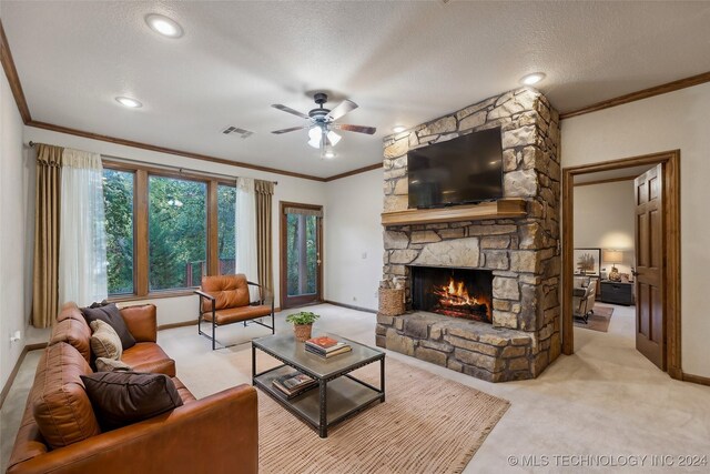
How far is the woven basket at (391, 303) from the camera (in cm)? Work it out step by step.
Edge pixels: (391, 288), (391, 316)
True span: about 33.3 cm
Apparent span = 316 - 288 = 28 px
Focal length: about 320 px
Depth = focal length * true span / apparent span = 320 * 33.3 / 28 = 380.6 cm
